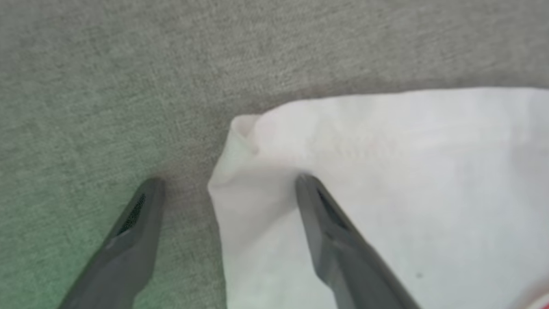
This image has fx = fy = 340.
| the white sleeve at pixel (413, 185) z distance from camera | 13.0 centimeters |
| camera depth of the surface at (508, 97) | 13.9 centimeters |
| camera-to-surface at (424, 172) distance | 13.2 centimeters |
